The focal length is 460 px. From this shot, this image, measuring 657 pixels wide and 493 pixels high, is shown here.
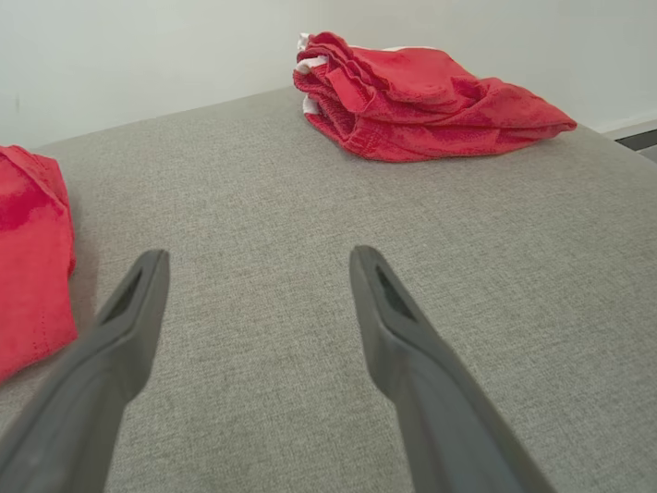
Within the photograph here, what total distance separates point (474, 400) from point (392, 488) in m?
0.096

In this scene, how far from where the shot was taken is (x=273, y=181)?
0.290 metres

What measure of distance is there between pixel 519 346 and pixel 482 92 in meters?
0.178

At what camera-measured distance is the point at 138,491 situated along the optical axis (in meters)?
0.150

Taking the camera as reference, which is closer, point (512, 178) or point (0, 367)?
point (0, 367)

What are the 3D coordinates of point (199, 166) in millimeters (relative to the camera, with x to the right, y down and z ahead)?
(-93, -58, 314)

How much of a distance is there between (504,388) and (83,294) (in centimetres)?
20.0

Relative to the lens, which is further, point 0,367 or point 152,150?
point 152,150

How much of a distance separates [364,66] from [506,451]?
0.863ft

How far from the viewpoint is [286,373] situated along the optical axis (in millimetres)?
185

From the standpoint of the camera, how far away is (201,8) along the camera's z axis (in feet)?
1.778

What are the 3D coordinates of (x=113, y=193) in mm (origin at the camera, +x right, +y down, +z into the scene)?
(-148, -37, 293)

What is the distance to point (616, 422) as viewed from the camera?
168mm

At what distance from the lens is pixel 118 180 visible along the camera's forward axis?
30.8 cm

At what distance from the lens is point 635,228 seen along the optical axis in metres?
0.249

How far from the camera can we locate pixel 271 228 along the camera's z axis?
25.2 centimetres

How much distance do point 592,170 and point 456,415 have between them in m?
0.274

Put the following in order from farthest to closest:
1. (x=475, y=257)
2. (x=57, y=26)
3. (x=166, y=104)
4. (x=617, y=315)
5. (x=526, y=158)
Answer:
1. (x=166, y=104)
2. (x=57, y=26)
3. (x=526, y=158)
4. (x=475, y=257)
5. (x=617, y=315)

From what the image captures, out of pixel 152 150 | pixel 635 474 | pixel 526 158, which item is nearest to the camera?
pixel 635 474

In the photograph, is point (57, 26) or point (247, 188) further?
point (57, 26)

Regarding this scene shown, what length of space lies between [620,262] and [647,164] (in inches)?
4.54

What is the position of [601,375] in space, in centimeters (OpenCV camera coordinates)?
(10.5, 5.0, 18.3)

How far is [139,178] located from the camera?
308mm
